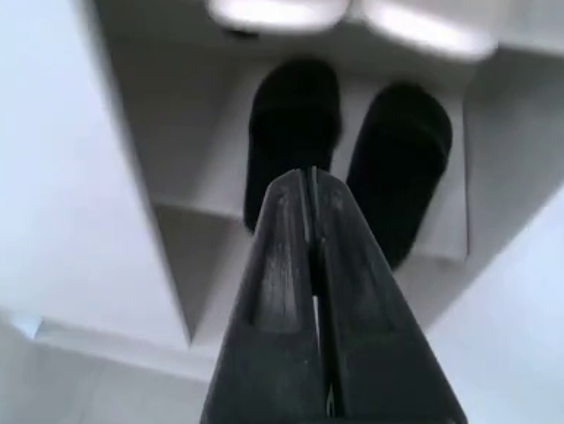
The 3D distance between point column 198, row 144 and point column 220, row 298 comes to 0.25 metres.
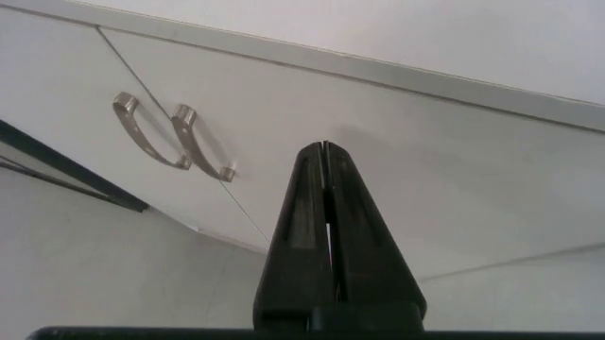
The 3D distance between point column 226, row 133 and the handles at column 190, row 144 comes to 0.04 metres.
